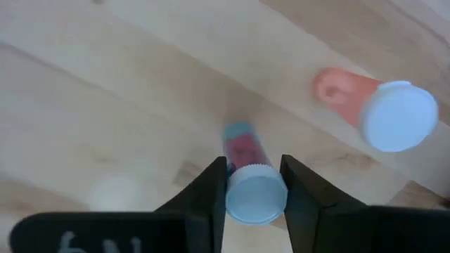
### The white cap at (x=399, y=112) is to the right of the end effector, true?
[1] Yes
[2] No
1

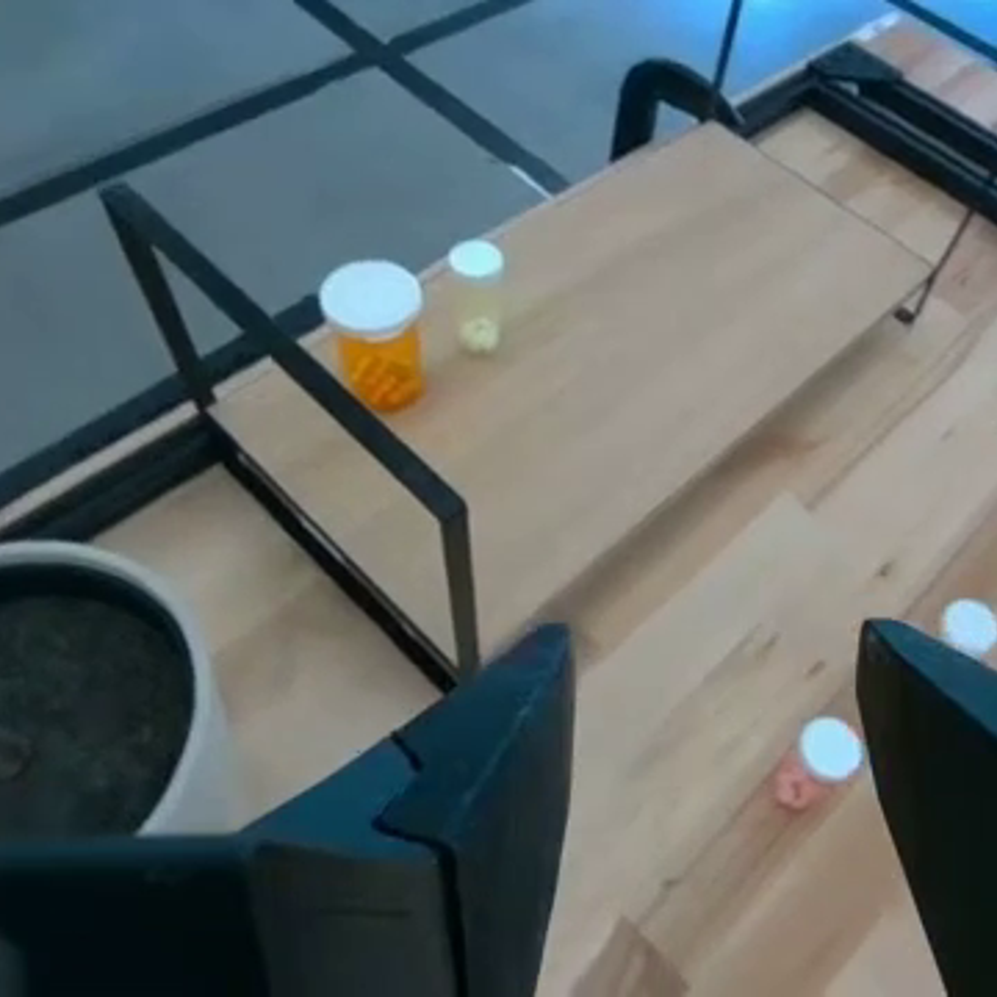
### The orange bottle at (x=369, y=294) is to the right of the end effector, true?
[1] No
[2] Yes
1

